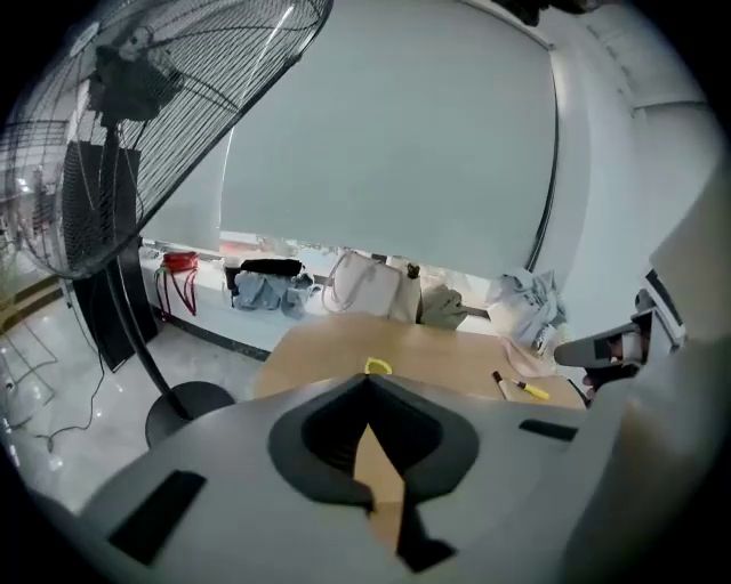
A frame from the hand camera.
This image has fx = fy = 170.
Q: In terms of distance to the camera, which is greater: the surface at (x=424, y=267) or the surface at (x=276, y=163)?
A: surface at (x=424, y=267)
Q: Of the surface at (x=391, y=330) and the surface at (x=447, y=220), which is a longer way from the camera?
A: surface at (x=447, y=220)
Q: Relative to the camera, is the surface at (x=401, y=152) nearer than the surface at (x=332, y=254)?
A: Yes.
